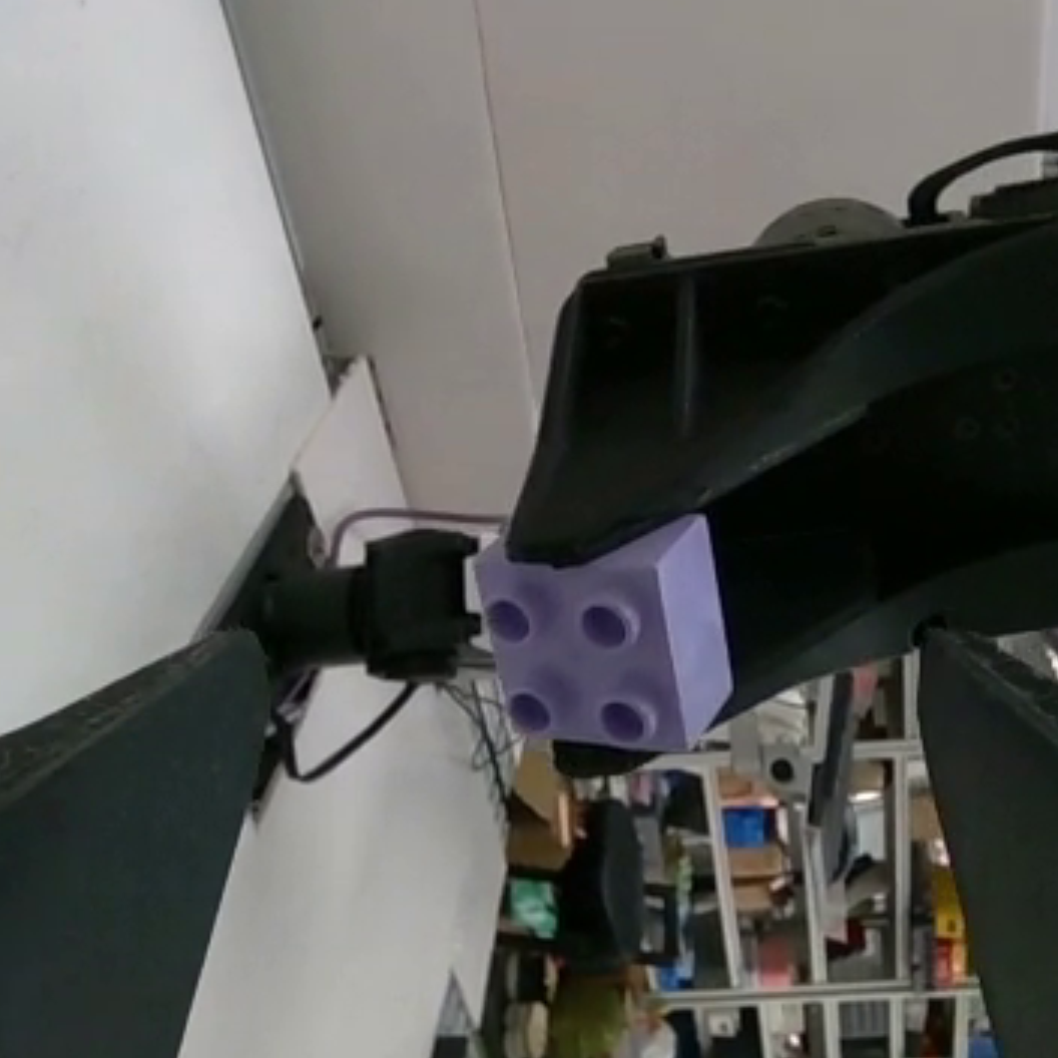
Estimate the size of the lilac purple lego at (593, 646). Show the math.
True size: about 3.5 cm
Edge pixels: (497, 661), (723, 627)
Size in the image = sqrt((723 - 497)^2 + (661 - 627)^2) = 229 px
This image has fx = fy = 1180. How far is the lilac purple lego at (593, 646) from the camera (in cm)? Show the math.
Depth = focal length * true size / size in the image = 1180 * 3.5 / 229 = 18.0 cm
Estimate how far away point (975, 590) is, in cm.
22.9
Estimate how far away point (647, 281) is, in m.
0.22
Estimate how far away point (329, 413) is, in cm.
86.8
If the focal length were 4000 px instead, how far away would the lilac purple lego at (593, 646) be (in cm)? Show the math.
Depth = focal length * true size / size in the image = 4000 * 3.5 / 229 = 61.1 cm
